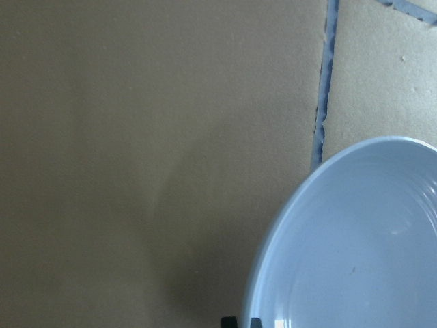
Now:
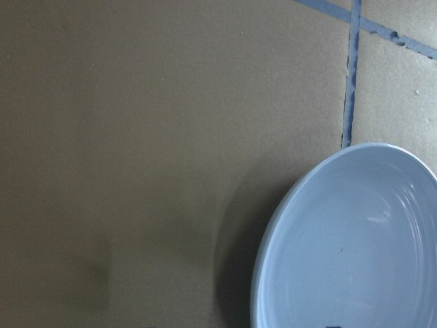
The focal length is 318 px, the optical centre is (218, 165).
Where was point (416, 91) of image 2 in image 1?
[402, 57]
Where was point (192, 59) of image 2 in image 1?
[140, 23]
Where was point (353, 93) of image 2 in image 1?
[331, 60]
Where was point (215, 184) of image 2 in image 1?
[171, 165]
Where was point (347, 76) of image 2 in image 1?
[324, 41]
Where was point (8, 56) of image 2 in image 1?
out of view
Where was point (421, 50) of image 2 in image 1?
[410, 11]
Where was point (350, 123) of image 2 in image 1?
[326, 94]
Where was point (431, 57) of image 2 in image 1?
[421, 19]
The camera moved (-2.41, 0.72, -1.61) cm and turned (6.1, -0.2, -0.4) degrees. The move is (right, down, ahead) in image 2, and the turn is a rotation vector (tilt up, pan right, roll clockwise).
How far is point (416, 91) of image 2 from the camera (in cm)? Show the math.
Match in image 1: (402, 57)
Lens distortion: small
Without the rotation = (402, 57) rotated by (-6.1, 0.2, 0.4) degrees = (399, 95)
Parallax in x = 399 − 416 = -17 px
Pixels from centre = 399 − 218 = 181 px
Depth = (focal length × move right − pixels from centre × move ahead) / parallax = (318 × (-2.41) − 181 × (-1.61)) / (-17) = (-766.38 − (-291.41)) / (-17) = -474.97 / (-17) = 27.9 cm
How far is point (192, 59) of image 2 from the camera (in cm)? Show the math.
Match in image 1: (140, 23)
Lens distortion: small
Without the rotation = (140, 23) rotated by (-6.1, 0.2, 0.4) degrees = (145, 61)
Parallax in x = 145 − 192 = -47 px
Pixels from centre = 145 − 218 = -73 px
Depth = (focal length × move right − pixels from centre × move ahead) / parallax = (318 × (-2.41) − (-73) × (-1.61)) / (-47) = (-766.38 − 117.53) / (-47) = -883.91 / (-47) = 18.8 cm
